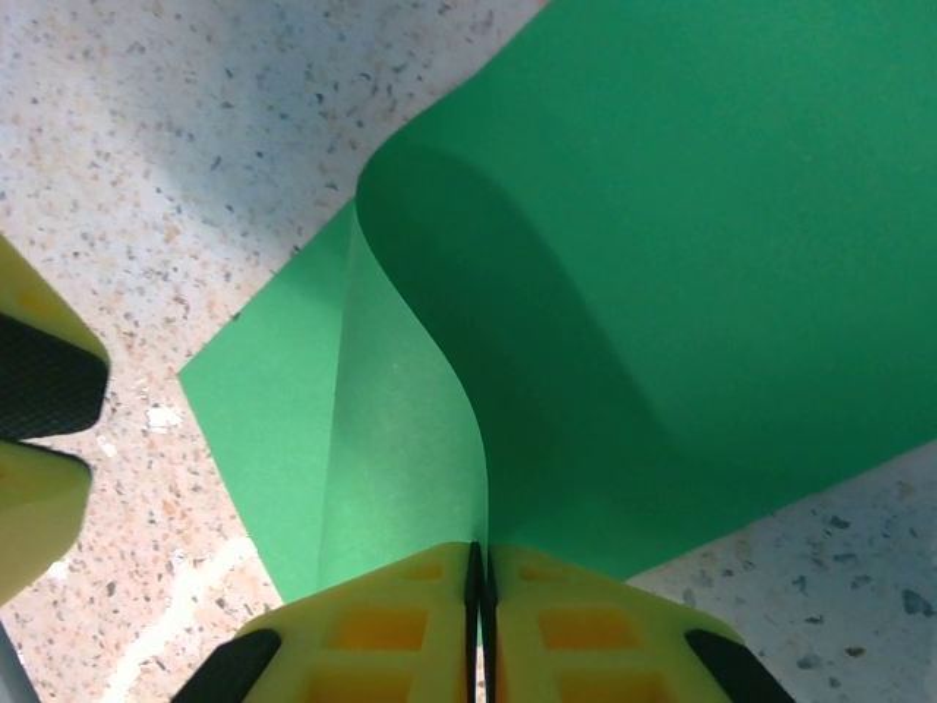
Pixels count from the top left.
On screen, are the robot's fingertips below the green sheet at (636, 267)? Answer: yes
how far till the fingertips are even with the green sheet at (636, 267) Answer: 3 cm
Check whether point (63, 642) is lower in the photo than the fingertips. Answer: yes
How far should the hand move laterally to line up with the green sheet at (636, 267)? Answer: 3 cm to the right
